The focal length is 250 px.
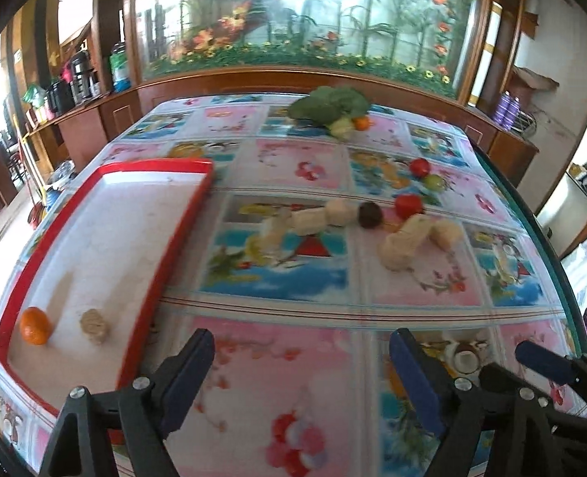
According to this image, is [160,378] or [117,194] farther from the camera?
[117,194]

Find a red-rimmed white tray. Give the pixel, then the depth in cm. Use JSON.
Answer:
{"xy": [173, 235], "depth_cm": 19.1}

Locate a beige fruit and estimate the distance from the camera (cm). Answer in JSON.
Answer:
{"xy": [95, 327], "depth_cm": 13.9}

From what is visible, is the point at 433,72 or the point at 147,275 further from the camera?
the point at 433,72

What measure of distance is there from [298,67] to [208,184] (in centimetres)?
108.9

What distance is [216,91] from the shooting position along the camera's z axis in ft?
3.578

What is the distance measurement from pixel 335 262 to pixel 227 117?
1.257 ft

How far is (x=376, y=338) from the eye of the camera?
17.3cm

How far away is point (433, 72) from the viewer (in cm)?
97.0

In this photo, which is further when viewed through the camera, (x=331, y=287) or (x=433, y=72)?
(x=433, y=72)

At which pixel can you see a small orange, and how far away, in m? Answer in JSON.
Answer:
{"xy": [362, 122], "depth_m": 0.415}

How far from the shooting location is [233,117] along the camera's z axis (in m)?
0.445

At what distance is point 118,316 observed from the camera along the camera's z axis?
0.548ft

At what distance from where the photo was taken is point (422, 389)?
0.066 m

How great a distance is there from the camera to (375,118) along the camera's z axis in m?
0.462

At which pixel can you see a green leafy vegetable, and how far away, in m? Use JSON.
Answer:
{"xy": [328, 103], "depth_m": 0.372}

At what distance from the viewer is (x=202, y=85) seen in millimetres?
1056

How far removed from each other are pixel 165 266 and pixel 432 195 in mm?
328

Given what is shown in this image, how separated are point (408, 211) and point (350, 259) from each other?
0.093m

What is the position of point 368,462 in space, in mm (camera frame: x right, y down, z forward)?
(48, 143, 109)

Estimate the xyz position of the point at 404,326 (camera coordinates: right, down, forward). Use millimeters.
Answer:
(90, 70, 180)
